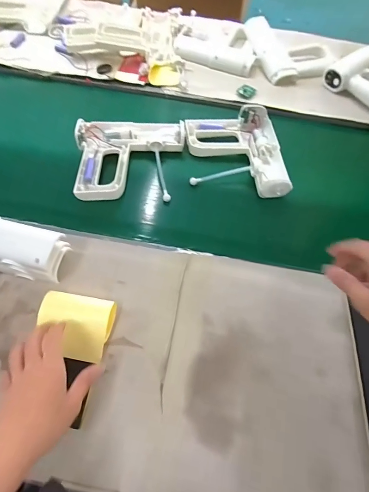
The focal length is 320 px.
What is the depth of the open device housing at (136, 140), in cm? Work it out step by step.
Edges: (75, 140), (185, 140)
Physical size ~ 21.7 cm
Size in the image = 185 - 75 = 110 px
Distance = focal length * physical size / size in the image = 320 * 21.7 / 110 = 63.1 cm
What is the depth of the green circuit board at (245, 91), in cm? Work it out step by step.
Edges: (236, 91), (256, 91)
Physical size ~ 4.8 cm
Size in the image = 256 - 236 = 20 px
Distance = focal length * physical size / size in the image = 320 * 4.8 / 20 = 76.8 cm
